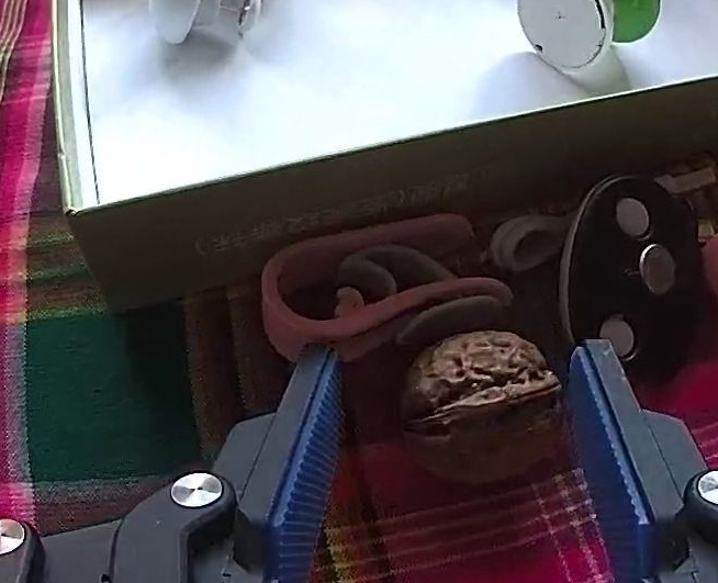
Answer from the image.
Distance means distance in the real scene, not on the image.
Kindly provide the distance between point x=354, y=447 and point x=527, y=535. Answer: about 3.8cm
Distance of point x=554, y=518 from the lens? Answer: about 12.6cm
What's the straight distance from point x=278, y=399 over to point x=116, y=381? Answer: about 3.4cm
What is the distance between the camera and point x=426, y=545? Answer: about 12.2cm
